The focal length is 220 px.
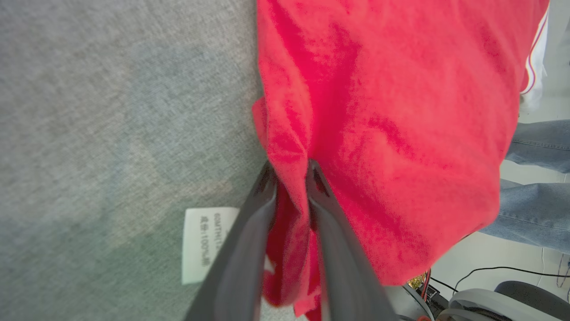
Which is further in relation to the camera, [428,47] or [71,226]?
[428,47]

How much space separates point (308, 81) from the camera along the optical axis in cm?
10.4

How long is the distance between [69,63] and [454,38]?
0.212 meters

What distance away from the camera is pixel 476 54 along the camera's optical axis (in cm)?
16.0

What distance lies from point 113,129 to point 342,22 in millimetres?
105

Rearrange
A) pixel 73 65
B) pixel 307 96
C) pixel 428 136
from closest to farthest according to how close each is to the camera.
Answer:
1. pixel 73 65
2. pixel 307 96
3. pixel 428 136

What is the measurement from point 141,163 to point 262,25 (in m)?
0.073

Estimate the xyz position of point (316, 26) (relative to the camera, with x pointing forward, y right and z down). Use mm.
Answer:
(97, 15, -57)

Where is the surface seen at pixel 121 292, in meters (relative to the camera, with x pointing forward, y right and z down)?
(0.085, -0.067, 0.057)

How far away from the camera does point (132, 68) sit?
76 millimetres

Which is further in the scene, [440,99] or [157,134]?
[440,99]

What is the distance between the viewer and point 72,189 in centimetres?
7.3

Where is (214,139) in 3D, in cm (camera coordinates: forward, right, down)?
(9.2, -3.0, -0.6)

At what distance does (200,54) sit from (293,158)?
0.181 ft

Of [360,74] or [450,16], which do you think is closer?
[360,74]

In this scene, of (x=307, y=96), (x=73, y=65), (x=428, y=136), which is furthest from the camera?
(x=428, y=136)

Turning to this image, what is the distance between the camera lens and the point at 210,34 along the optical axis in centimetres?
8.5

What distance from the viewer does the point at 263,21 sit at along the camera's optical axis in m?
0.089

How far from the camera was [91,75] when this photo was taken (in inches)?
2.79

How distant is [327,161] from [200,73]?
69 mm

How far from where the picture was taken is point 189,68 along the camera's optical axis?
0.084m

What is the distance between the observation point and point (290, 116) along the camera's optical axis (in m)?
0.094

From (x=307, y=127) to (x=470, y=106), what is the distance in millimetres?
137
